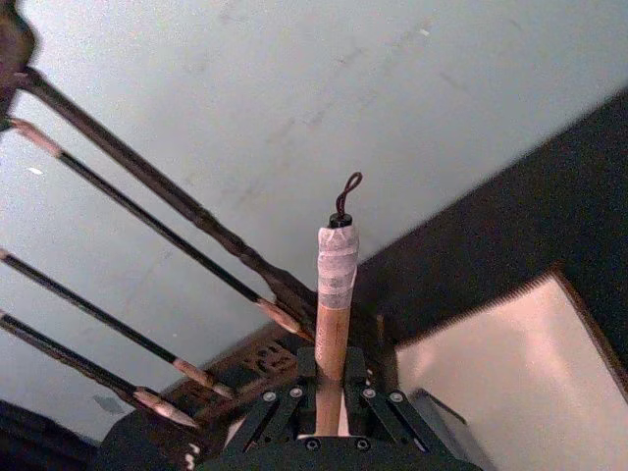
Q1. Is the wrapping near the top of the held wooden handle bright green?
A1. No, the wrapping is a whitish, pale pink colour.

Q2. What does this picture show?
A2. A black gripper holds a wooden-handled brush upright, with more dark-handled brushes hanging from a carved stand against a pale surface.

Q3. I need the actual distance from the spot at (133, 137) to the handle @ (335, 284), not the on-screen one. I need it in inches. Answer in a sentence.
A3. A straight line from the spot at (133, 137) to the handle @ (335, 284) would be 14.5 inches long.

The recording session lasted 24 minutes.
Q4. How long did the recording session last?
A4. 24 minutes

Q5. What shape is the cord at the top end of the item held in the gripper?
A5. It forms a small loop.

